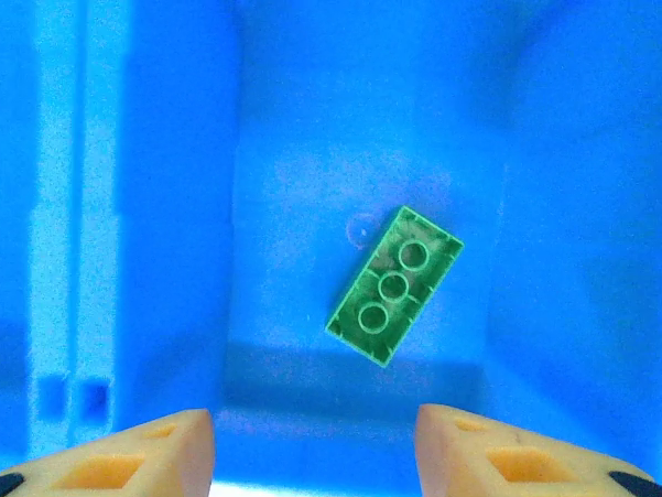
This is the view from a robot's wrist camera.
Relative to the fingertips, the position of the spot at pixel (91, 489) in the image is lower.
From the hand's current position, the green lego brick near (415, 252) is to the right.
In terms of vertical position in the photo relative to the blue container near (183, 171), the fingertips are further down.
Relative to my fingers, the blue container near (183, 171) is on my left.
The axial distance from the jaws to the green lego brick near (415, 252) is 10.4 centimeters.
